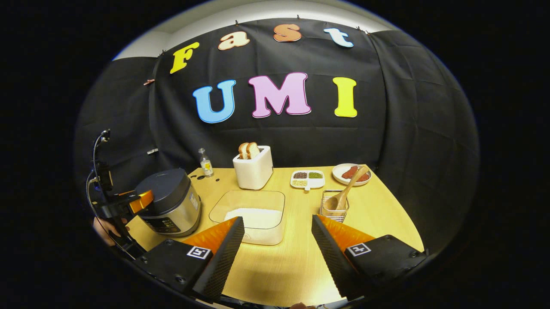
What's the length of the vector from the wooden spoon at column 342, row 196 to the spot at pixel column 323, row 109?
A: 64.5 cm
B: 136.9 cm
A
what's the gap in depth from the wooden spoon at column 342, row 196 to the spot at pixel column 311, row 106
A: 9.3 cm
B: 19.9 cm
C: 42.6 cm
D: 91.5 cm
C
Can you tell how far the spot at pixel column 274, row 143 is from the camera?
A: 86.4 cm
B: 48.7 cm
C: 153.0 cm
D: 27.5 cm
A
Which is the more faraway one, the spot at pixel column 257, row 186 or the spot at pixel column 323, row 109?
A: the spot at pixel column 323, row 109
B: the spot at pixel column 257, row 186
A
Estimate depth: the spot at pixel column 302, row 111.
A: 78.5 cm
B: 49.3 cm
A
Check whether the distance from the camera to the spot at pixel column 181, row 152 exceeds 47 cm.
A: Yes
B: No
A
